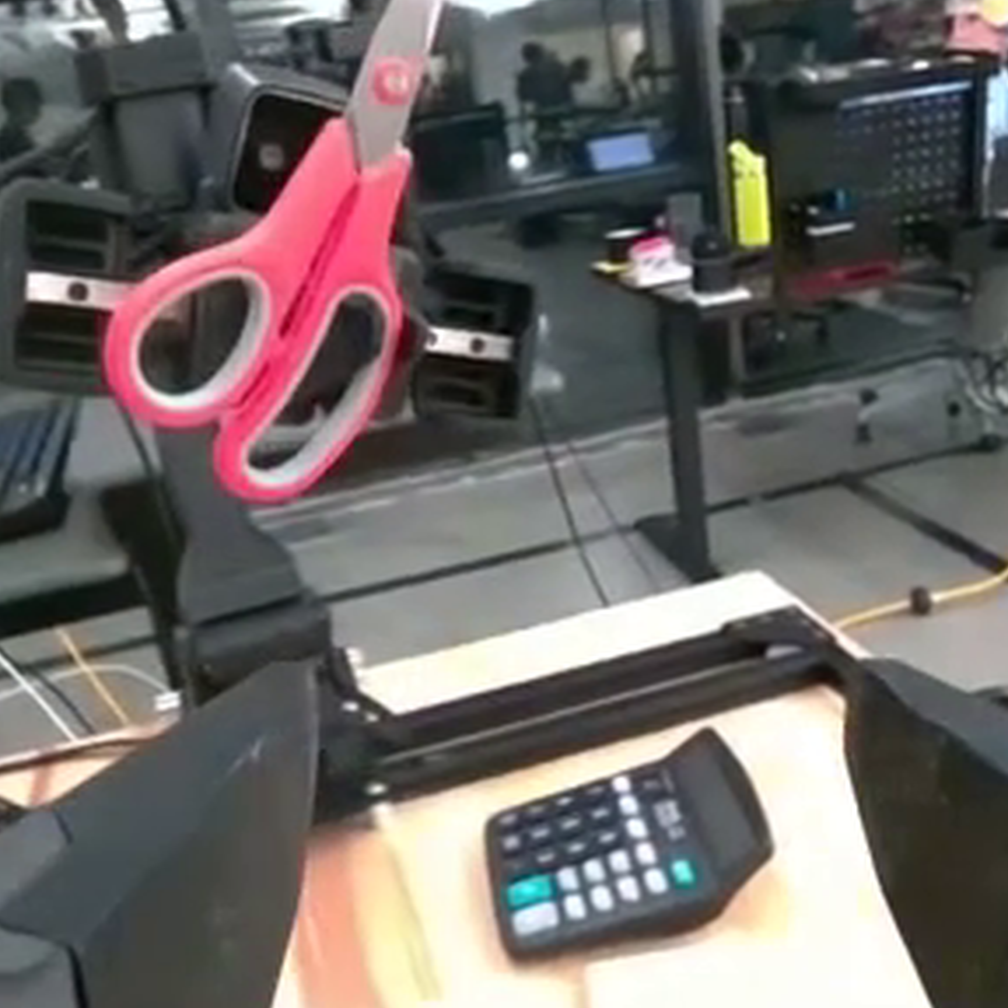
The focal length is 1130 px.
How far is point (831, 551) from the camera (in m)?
3.055
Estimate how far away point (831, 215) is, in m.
2.375
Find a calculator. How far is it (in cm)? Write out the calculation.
Location: (631, 834)
Edges: (493, 911), (760, 805)
Size in the image = √((760 − 493)² + (911 − 805)²) = 287 px
True size ≈ 15.2 cm
Distance = focal length × true size / size in the image = 1130 × 15.2 / 287 = 59.8 cm
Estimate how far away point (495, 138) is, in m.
3.535
